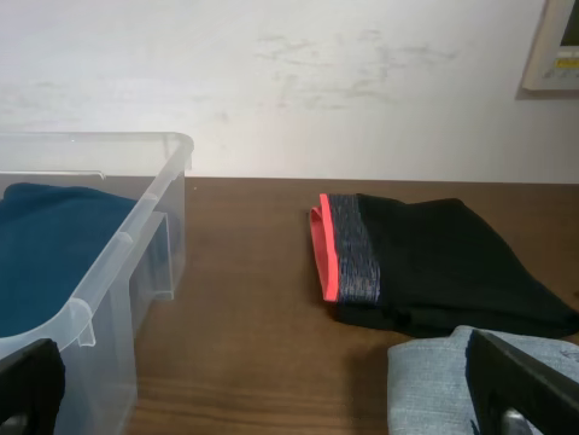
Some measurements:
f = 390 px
pixel x=209, y=357 depth value: 12.3in.
depth to pixel x=294, y=59: 21.6in.
foreground pick, pixel x=188, y=351 vs pixel x=280, y=81: Pixel x=188, y=351.
Distance (pixel x=280, y=81, pixel x=316, y=170): 5.9in.
farther item, pixel x=316, y=170 vs pixel x=141, y=184: Pixel x=316, y=170.
